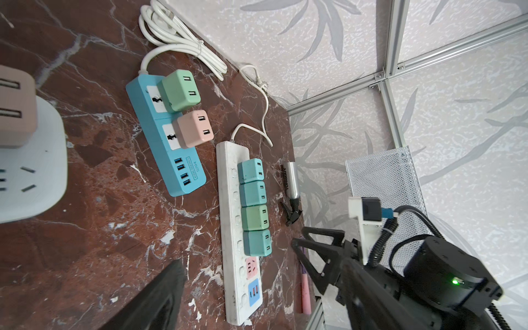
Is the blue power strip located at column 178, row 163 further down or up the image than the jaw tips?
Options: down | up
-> up
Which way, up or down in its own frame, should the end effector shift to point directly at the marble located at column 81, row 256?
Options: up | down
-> down
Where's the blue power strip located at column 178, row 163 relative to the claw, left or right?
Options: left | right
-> left
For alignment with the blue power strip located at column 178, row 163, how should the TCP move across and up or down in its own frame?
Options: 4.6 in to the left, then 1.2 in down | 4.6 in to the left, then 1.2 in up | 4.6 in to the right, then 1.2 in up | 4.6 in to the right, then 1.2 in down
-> 4.6 in to the left, then 1.2 in down
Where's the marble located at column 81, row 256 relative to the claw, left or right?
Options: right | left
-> left
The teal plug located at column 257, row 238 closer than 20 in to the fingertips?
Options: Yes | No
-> Yes
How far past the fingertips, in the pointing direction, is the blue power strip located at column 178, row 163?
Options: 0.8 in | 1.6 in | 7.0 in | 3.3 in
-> 7.0 in
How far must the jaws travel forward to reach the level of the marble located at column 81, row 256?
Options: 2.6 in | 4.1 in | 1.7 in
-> 2.6 in
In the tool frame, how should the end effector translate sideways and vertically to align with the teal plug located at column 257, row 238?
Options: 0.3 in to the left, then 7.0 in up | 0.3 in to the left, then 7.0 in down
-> 0.3 in to the left, then 7.0 in down
